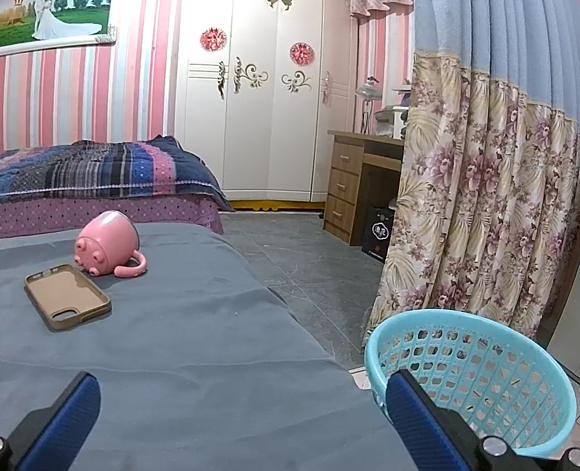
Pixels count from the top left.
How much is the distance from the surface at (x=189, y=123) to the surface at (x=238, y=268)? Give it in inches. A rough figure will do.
That's roughly 92 inches.
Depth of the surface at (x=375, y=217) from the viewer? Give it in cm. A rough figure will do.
218 centimetres, roughly.
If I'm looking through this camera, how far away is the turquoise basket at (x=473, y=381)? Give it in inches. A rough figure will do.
It's about 16 inches away.
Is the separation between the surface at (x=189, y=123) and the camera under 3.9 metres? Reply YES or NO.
YES
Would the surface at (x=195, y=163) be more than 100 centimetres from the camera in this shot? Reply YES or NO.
YES
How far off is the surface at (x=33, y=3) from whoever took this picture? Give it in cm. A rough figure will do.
Maybe 206 centimetres.
